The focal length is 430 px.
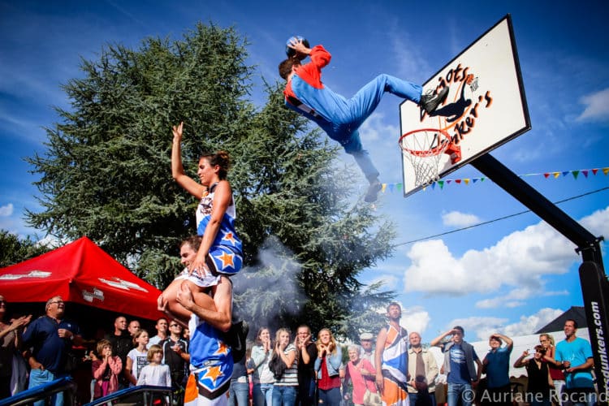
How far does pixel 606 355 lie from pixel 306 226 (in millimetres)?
10275

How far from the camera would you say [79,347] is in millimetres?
7242

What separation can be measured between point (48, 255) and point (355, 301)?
955 cm

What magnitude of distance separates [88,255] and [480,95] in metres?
7.44

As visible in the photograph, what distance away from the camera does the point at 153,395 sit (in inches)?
110

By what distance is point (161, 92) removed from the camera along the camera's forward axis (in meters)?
14.5

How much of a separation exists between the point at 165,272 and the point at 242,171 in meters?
3.83

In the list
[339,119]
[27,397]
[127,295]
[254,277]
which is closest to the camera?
[27,397]

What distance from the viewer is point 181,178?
3.86 meters

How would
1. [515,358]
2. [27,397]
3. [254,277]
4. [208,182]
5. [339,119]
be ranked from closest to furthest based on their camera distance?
[27,397]
[208,182]
[339,119]
[515,358]
[254,277]

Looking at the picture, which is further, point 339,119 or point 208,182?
point 339,119

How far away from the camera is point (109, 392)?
21.9 feet

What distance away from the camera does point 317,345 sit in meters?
7.51

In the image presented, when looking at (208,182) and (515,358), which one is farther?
(515,358)

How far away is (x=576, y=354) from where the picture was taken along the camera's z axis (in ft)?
22.3

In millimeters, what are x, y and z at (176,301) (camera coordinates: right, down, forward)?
(-947, 731, 3191)

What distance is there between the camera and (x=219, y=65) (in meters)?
17.2

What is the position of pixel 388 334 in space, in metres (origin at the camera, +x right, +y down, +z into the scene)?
(1.15, 1.80, 5.91)

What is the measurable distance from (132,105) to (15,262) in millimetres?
8968

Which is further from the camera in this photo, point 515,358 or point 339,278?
point 339,278

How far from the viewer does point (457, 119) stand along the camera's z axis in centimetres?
577

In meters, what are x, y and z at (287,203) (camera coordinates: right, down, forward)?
(-0.56, 0.01, 13.73)

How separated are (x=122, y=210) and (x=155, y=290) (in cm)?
515
